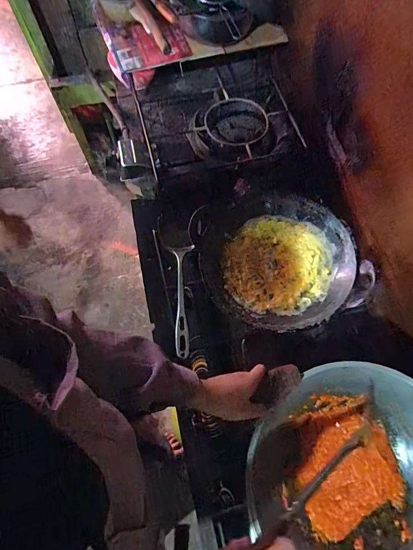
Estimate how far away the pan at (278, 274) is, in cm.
72.8
